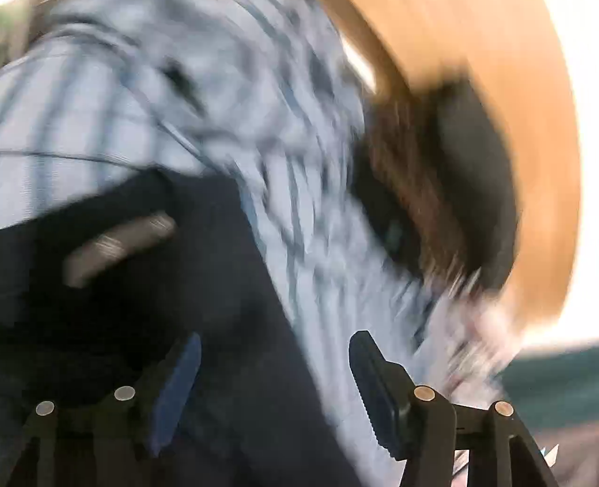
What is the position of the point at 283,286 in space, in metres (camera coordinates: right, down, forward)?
(-0.014, 0.037, 0.253)

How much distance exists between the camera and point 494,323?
0.600m

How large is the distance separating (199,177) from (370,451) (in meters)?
0.377

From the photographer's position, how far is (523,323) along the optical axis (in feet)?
1.988

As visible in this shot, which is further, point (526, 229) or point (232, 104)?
point (526, 229)

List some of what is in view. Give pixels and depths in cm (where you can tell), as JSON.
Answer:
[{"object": "navy garment", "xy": [136, 314]}, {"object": "grey neck label", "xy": [118, 248]}, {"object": "striped shirt", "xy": [89, 102], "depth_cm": 14.2}]

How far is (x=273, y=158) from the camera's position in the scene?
249 mm

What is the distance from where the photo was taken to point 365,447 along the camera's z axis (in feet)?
0.974

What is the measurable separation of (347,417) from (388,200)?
25.9 cm

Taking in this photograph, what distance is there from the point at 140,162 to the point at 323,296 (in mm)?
209

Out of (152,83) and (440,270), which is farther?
(440,270)

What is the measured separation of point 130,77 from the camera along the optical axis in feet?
0.497

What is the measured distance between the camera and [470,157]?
241mm

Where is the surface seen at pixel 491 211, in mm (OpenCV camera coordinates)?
(207, -36, 262)

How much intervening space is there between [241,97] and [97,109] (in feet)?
0.340

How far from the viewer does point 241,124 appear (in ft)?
0.672

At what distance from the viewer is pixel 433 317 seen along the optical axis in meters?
0.431

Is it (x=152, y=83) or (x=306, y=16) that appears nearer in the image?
(x=152, y=83)
